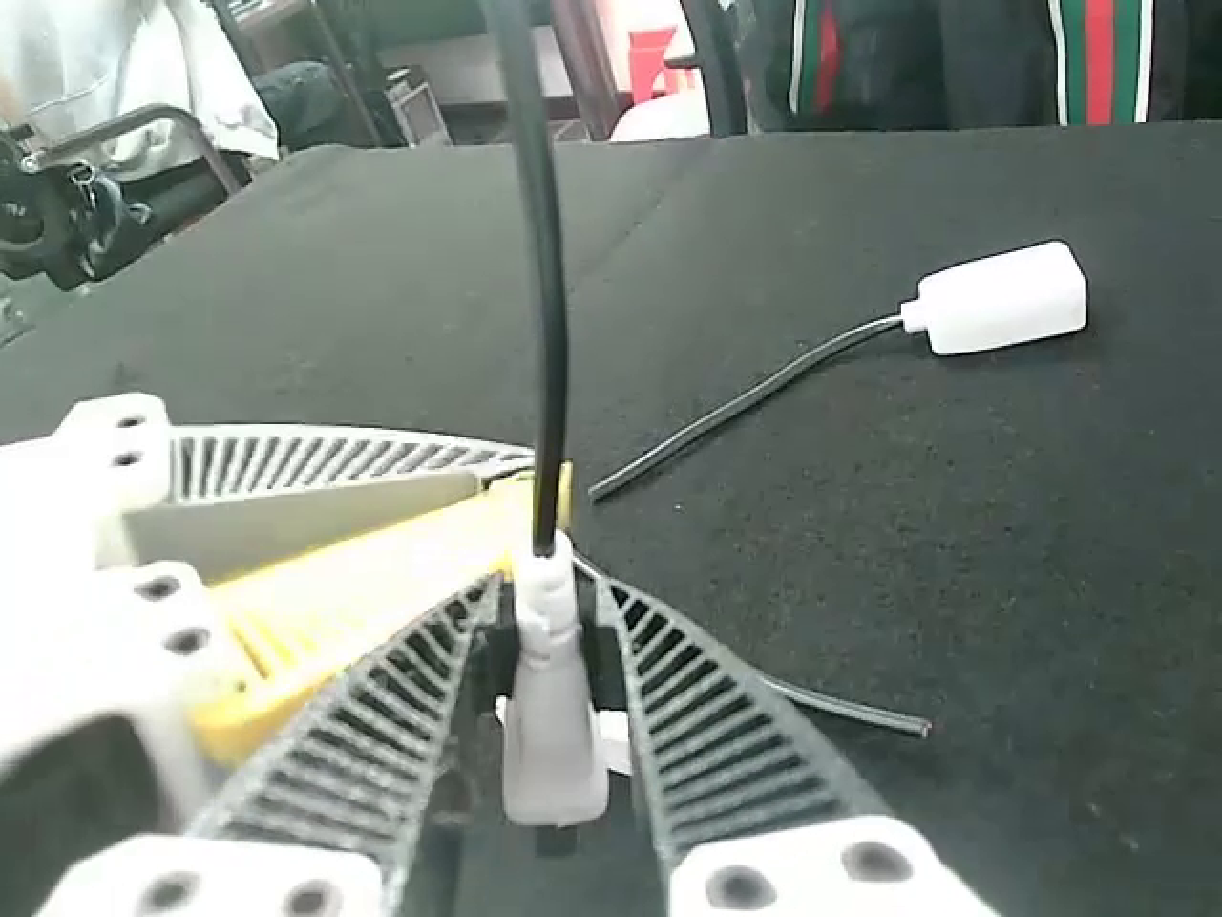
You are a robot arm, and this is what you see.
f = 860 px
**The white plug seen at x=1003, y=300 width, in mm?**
I'd say 33mm.

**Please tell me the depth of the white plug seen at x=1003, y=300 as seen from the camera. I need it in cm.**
Around 29.6cm.

